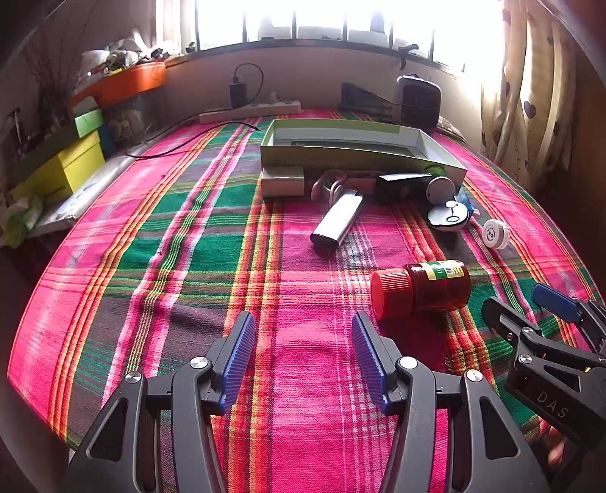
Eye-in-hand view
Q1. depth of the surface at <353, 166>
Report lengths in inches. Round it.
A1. Roughly 9 inches.

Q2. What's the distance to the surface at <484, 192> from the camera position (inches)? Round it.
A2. Roughly 10 inches.

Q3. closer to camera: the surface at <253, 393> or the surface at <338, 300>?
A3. The surface at <253, 393>.

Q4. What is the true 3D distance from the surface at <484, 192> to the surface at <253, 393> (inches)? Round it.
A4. Roughly 14 inches.

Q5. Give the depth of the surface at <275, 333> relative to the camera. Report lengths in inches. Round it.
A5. Roughly 5 inches.

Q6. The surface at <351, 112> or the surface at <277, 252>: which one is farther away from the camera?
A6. The surface at <351, 112>.

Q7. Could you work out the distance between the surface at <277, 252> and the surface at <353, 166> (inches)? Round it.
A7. Roughly 5 inches.

